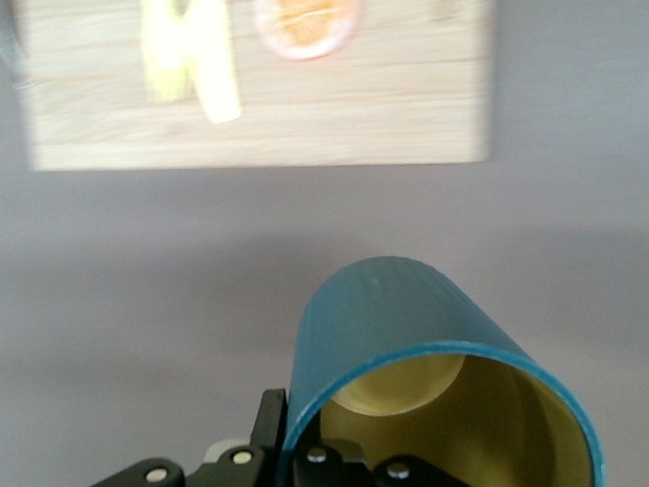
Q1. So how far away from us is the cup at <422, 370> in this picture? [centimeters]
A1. 21.2 cm.

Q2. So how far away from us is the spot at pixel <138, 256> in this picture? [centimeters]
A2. 38.8 cm.

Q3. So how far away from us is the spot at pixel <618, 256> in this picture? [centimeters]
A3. 32.6 cm.

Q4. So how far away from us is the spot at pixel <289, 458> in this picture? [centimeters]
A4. 12.2 cm.

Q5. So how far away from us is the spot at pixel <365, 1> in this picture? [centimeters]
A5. 30.8 cm.

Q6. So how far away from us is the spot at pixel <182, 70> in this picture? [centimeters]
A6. 33.6 cm.

